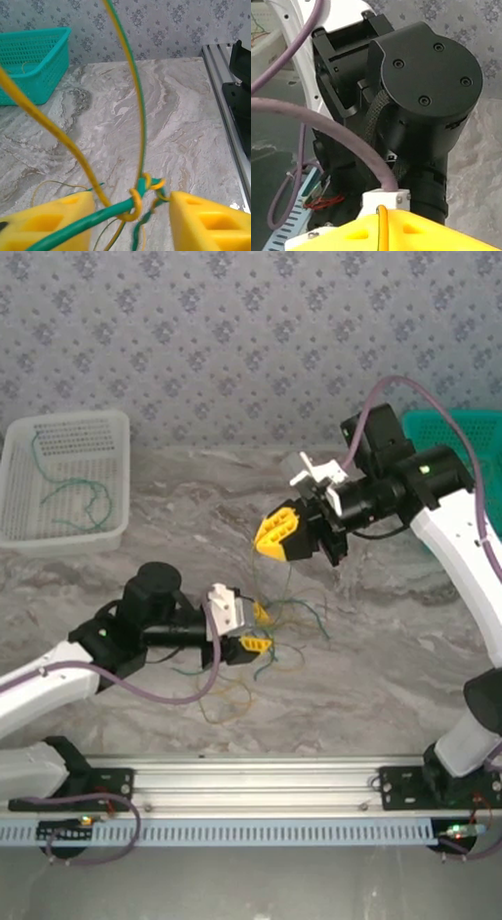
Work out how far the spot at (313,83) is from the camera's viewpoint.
About 48.1cm
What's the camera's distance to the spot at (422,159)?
About 23.5cm
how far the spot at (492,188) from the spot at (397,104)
About 43.0cm
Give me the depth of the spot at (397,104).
About 19.8cm
